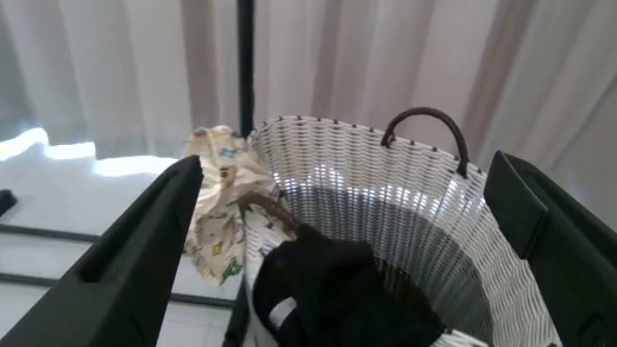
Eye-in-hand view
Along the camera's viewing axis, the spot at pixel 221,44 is 100.0 centimetres out.
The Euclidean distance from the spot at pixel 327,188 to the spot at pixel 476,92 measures 55.0 centimetres.
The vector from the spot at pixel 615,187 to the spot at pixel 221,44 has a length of 111.0 centimetres.
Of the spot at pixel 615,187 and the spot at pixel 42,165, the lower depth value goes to the spot at pixel 615,187.
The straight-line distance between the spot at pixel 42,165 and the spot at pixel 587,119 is 164.4 centimetres.
